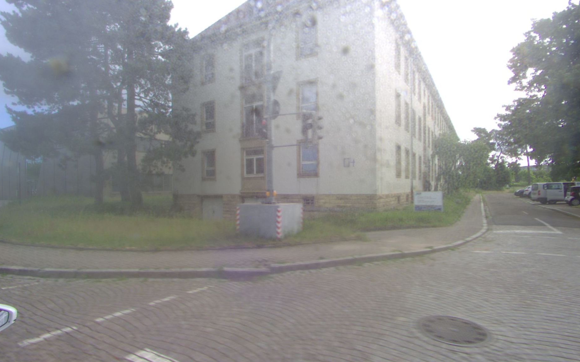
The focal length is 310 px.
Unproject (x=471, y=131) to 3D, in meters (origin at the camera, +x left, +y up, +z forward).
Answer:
(-44.80, 11.74, 76.62)

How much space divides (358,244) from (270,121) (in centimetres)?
416

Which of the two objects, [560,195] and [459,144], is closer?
[560,195]

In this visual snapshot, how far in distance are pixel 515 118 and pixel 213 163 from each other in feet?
69.3

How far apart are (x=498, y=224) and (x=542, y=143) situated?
974 centimetres

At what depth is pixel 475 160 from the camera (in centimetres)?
2987

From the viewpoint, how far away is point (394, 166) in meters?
20.1

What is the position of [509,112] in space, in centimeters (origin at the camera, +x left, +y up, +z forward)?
(-1569, 473, 2218)

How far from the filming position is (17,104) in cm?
1795

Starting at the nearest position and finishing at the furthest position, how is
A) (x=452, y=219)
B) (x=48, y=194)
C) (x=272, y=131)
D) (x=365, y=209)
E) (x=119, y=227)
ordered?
(x=272, y=131)
(x=119, y=227)
(x=452, y=219)
(x=365, y=209)
(x=48, y=194)

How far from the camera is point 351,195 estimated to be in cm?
1734

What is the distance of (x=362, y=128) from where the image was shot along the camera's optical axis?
55.9ft

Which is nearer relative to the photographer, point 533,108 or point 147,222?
point 147,222

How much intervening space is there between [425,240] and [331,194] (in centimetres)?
890

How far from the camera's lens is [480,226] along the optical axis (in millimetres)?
12485

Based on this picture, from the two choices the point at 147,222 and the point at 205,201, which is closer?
the point at 147,222

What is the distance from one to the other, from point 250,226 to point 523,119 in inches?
802

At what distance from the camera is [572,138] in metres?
20.1

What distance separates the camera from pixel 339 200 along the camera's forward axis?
58.1ft

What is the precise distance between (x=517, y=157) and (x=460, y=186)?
2291 inches

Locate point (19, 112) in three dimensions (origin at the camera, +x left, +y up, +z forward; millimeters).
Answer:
(15000, 3658, 17278)

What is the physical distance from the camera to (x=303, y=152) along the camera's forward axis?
71.9 feet

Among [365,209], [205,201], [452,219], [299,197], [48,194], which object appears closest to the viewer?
[452,219]
